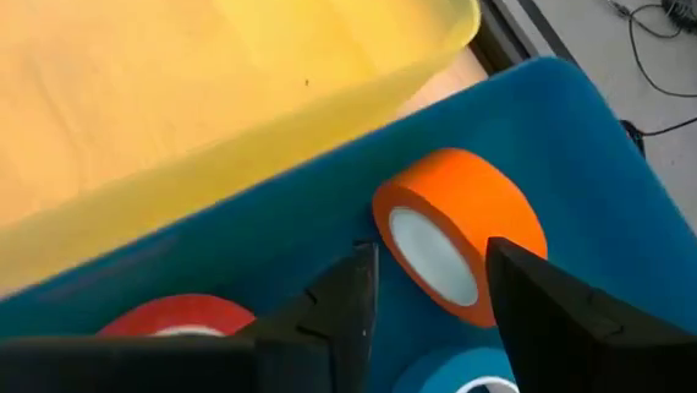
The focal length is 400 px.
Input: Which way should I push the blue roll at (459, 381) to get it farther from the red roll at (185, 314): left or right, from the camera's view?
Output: Right
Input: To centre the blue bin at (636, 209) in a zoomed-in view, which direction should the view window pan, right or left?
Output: Right
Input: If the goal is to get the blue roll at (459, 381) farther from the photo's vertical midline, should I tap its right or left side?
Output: Left
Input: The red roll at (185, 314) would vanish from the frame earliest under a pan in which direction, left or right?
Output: Right
